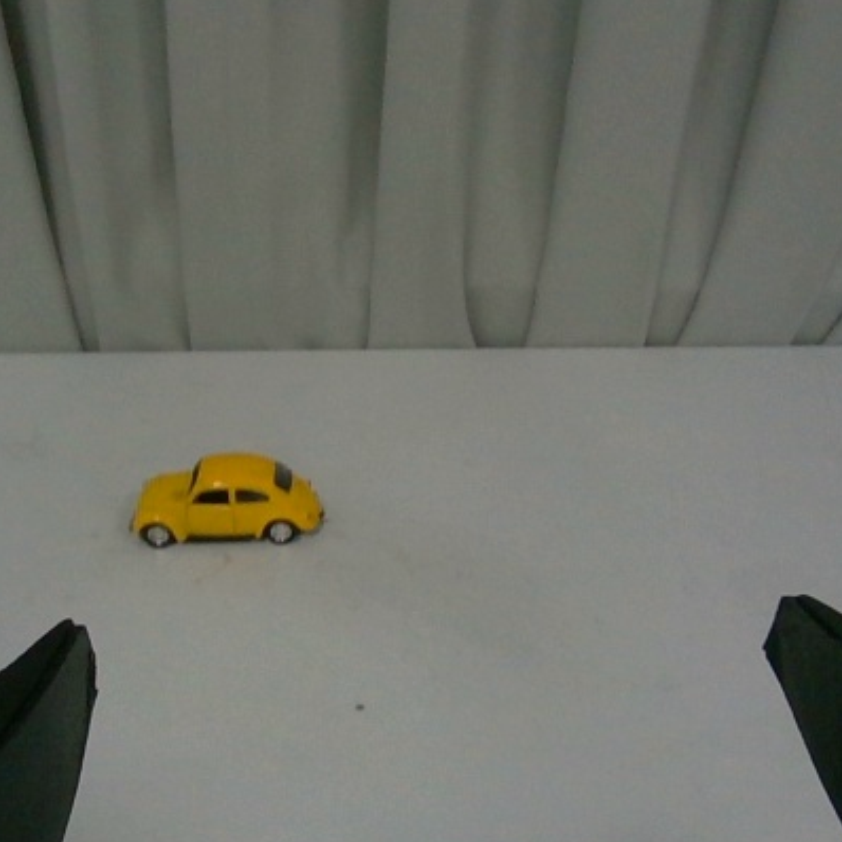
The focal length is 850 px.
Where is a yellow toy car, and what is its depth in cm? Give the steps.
Position in the image: (235, 496)
Edge pixels: (137, 502), (317, 496)
Span in the image = √((317 - 137)² + (502 - 496)²) = 180 px
Physical span ≈ 10.6 cm
Depth = focal length × physical span / span in the image = 850 × 10.6 / 180 = 50.1 cm
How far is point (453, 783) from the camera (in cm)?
37.7
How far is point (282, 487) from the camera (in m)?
0.491
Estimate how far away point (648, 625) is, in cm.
46.0
